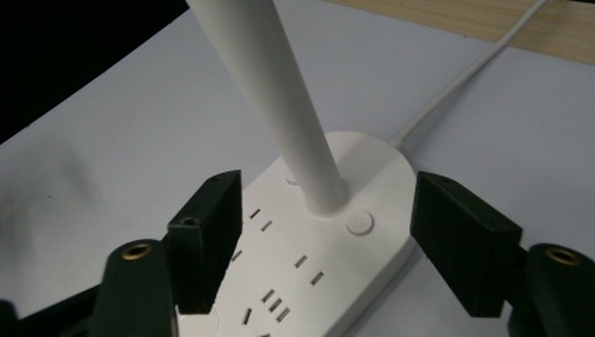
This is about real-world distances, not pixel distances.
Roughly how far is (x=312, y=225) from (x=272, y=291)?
0.134ft

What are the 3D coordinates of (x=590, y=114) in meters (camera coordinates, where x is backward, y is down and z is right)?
(-0.186, -0.033, 0.180)

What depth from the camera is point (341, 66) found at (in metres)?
0.287

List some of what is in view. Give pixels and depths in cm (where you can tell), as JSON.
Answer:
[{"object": "white round lamp stem", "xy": [281, 106], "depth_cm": 10.9}, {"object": "white cord", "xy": [463, 77]}, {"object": "small round button", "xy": [359, 222], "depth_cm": 16.3}]

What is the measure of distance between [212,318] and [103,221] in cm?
17.9

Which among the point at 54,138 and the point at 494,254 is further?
the point at 54,138

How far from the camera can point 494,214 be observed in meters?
0.072

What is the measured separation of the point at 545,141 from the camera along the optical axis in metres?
0.187

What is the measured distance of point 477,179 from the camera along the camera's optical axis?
188 mm

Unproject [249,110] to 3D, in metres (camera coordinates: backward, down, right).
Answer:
(-0.296, -0.056, -0.046)

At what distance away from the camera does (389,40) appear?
28.5cm

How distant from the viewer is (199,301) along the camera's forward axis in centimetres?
7.0

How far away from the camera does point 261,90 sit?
10.3cm

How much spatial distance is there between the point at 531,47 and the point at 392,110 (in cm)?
11.3

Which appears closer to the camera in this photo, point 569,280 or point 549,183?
point 569,280

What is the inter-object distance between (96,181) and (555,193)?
1.251 ft

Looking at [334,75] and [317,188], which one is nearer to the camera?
[317,188]

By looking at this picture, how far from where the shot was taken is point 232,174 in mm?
94
